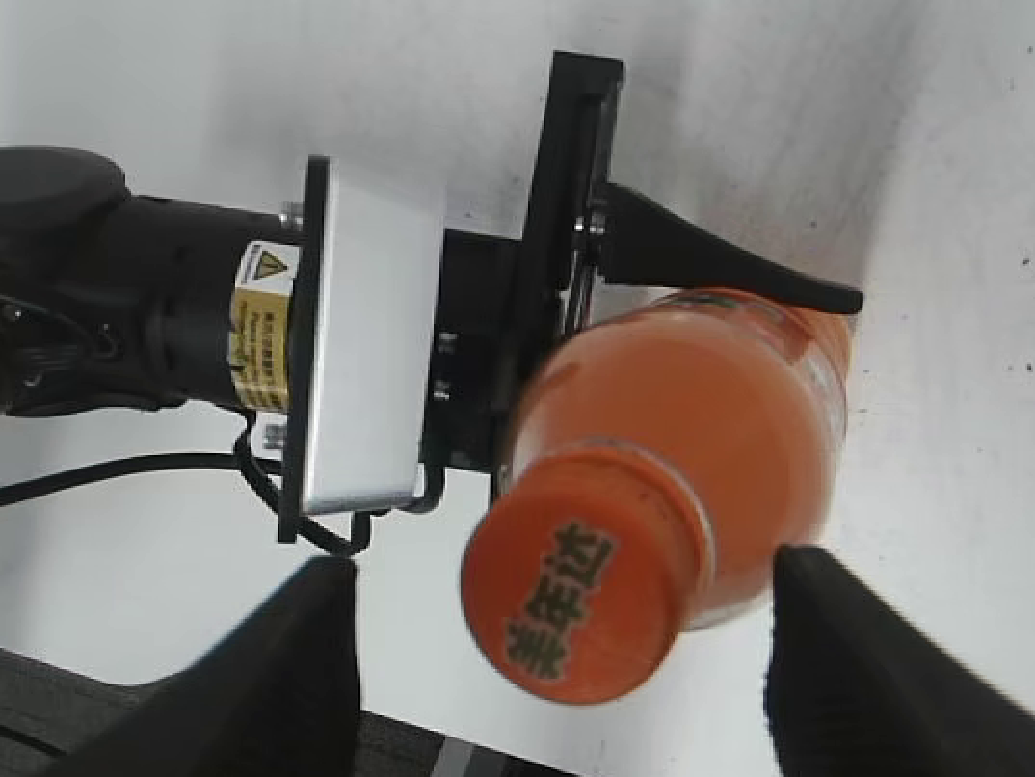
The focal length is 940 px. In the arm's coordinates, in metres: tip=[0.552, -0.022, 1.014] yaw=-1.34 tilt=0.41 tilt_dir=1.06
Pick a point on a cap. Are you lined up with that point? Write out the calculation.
Cap: at (575, 600)
Spot straight below the gripper: (566, 626)
Offset right in the image: about 0.002 m
Offset up in the image: about 0.005 m
Image right, in the arm's axes = (cos(yaw), sin(yaw)) = (cos(-1.34), sin(-1.34)) = (0.229, -0.973)
Image up, in the arm's axes = (-sin(yaw), cos(yaw)) = (0.973, 0.229)
Move = offset right * image right + offset up * image up = 0.002 * (0.229, -0.973) + 0.005 * (0.973, 0.229) = (0.005, -0.001) m
Target = tip + move = (0.552, -0.022) + (0.005, -0.001) = (0.557, -0.023) m
Length of the move = sqrt(0.005^2 + (-0.001)^2) = 0.005 m
Lined up (within 0.02 m)? 0.005 < 0.02, so yes
